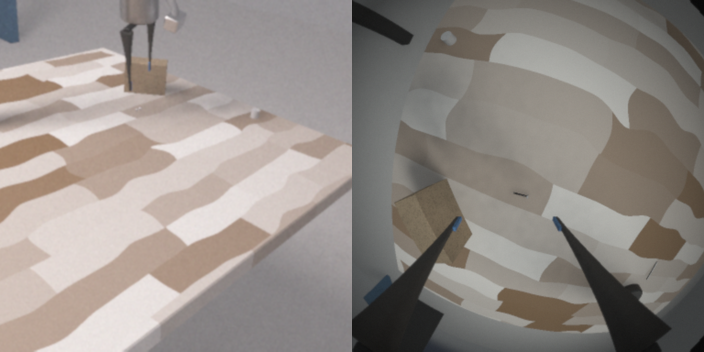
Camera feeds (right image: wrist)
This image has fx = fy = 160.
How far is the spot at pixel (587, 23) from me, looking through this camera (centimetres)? The depth is 13.1 centimetres.
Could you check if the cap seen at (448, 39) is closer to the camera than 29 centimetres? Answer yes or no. yes
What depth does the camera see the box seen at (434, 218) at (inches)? The box seen at (434, 218) sits about 5.6 inches away.
